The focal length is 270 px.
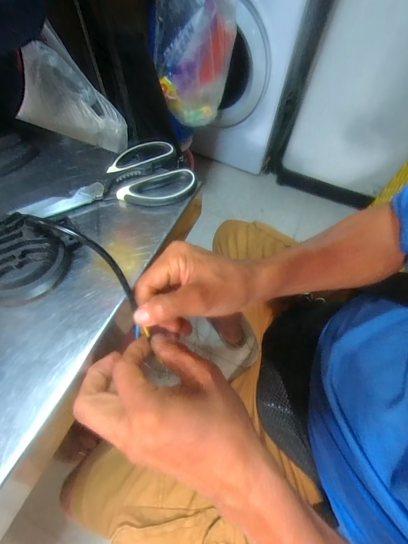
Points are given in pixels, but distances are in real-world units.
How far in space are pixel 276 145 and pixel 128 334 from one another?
121.5cm

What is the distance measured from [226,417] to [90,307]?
5.64 inches

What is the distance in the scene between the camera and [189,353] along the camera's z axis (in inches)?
8.42

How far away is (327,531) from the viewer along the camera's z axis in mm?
177

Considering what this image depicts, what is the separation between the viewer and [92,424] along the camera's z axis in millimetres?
185

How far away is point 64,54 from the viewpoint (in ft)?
1.27

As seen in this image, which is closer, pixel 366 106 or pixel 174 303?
pixel 174 303

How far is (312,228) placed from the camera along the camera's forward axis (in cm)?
122.3

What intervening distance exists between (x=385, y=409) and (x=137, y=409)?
0.673ft

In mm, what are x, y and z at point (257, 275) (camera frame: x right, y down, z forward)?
(49, 3, 245)

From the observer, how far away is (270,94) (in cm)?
111.7

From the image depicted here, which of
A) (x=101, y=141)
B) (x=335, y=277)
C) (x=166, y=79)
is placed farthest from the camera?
(x=166, y=79)

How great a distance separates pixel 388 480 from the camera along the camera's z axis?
0.21m

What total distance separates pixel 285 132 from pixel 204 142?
0.36 meters

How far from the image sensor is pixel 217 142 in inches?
48.70

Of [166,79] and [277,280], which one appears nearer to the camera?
[277,280]

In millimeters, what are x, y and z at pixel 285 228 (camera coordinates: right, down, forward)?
(383, -203, 1252)

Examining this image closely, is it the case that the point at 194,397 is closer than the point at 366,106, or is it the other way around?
the point at 194,397

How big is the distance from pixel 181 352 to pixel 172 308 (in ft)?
0.12

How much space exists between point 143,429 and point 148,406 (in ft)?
0.04

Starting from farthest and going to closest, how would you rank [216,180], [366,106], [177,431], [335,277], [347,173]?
[216,180] → [347,173] → [366,106] → [335,277] → [177,431]

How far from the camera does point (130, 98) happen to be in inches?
22.66

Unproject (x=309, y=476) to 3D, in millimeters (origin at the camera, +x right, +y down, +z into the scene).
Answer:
(121, 234, 305)
